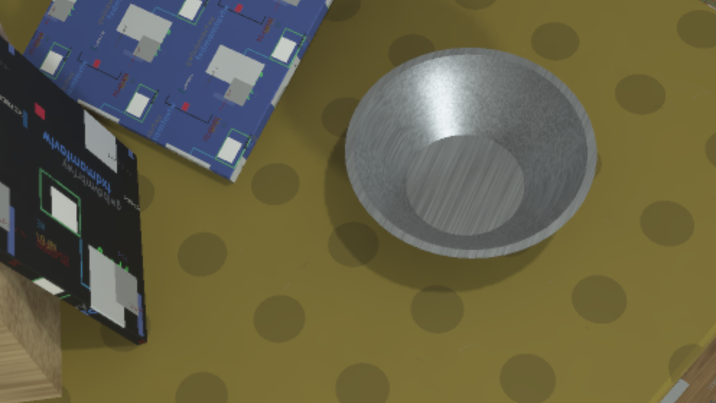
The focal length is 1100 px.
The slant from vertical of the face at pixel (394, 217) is 37 degrees.
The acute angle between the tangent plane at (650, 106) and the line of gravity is 90 degrees.
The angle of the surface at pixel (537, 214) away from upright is 38 degrees.
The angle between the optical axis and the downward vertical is 30 degrees.
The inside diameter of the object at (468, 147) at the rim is 9.3 centimetres.
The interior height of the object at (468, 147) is 2.8 centimetres.
